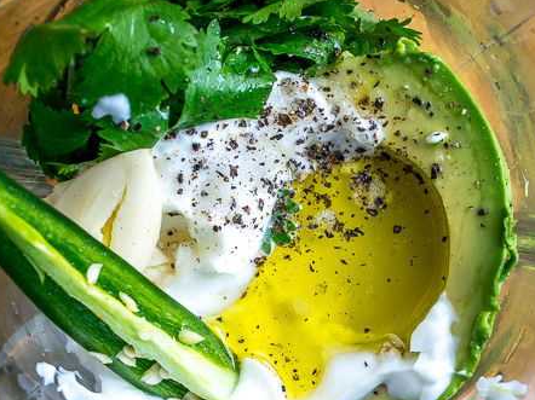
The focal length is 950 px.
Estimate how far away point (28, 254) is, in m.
0.171
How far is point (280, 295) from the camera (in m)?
0.212
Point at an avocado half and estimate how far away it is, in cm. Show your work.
Pixel: (461, 196)
Edges: (432, 54), (454, 392)
Apparent span = sqrt((454 - 432)^2 + (392 - 54)^2) = 339 px
Physical span ≈ 6.9 cm
Depth = focal length * physical span / apparent span = 950 * 6.9 / 339 = 19.3 cm
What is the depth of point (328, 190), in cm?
20.9
